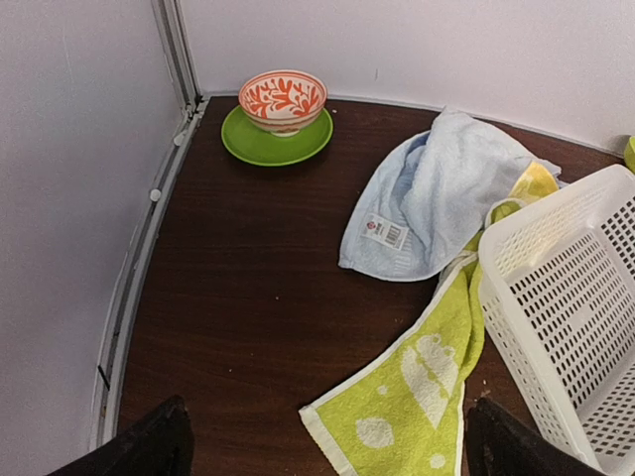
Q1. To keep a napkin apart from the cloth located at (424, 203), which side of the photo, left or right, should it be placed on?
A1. left

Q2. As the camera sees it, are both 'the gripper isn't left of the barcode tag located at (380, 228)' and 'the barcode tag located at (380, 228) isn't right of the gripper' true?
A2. no

